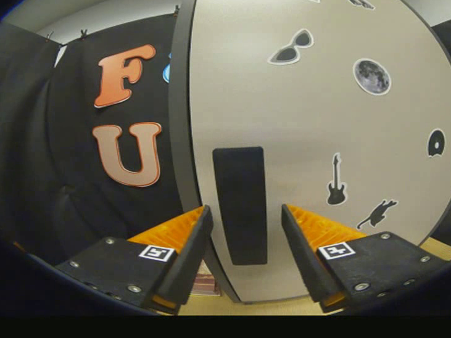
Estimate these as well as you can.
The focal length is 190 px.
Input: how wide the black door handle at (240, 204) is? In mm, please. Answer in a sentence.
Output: The true width of the black door handle at (240, 204) is 41mm.
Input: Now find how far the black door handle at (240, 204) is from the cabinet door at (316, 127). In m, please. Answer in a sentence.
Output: The distance of the cabinet door at (316, 127) from the black door handle at (240, 204) is about 0.100m.
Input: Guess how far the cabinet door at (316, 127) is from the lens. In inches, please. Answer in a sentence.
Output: The cabinet door at (316, 127) sits 5.9in from the camera.
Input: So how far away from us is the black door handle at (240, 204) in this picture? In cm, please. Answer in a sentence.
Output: Looking through the camera, the black door handle at (240, 204) is about 15.5cm away.
